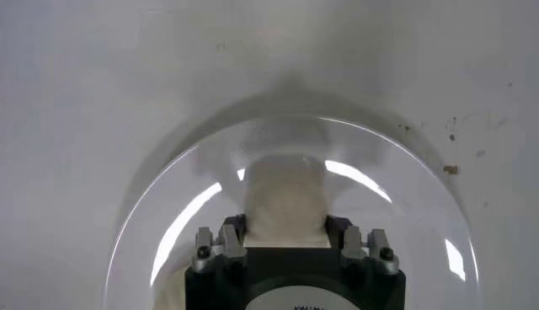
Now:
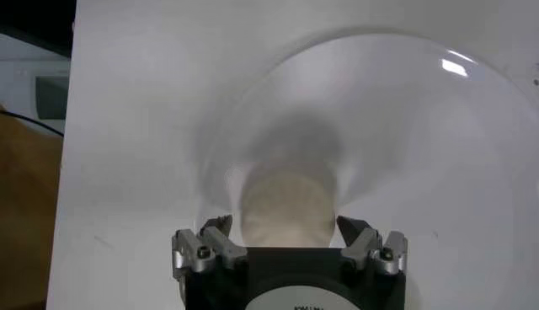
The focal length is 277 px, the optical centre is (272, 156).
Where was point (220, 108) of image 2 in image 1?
[126, 192]
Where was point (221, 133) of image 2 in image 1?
[124, 232]
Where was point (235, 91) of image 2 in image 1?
[140, 173]
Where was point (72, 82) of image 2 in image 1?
out of view
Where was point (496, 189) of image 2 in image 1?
[411, 248]
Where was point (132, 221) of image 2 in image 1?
out of view
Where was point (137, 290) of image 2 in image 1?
out of view
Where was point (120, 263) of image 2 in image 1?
out of view
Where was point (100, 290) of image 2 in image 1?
out of view
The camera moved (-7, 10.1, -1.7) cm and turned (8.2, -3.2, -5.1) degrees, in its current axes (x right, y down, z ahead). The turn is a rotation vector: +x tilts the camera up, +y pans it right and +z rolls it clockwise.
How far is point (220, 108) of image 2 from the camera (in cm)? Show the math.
In image 1: (126, 192)
Lens distortion: small
With the camera's turn undone = (126, 192) rotated by (-8.2, 3.2, 5.1) degrees = (137, 219)
Disparity in y = 219 - 108 = 111 px
Pixels from centre = 219 - 156 = 63 px
Depth = (focal length · move down - pixels from centre · move ahead) / disparity = (277 · 10.1 - 63 · (-1.7)) / 111 = (2797.7 - (-107.1)) / 111 = 2904.8 / 111 = 26.2 cm
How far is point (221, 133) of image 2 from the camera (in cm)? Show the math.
In image 1: (124, 232)
Lens distortion: small
With the camera's turn undone = (124, 232) rotated by (-8.2, 3.2, 5.1) degrees = (129, 260)
Disparity in y = 260 - 133 = 127 px
Pixels from centre = 260 - 156 = 104 px
Depth = (focal length · move down - pixels from centre · move ahead) / disparity = (277 · 10.1 - 104 · (-1.7)) / 127 = (2797.7 - (-176.8)) / 127 = 2974.5 / 127 = 23.4 cm
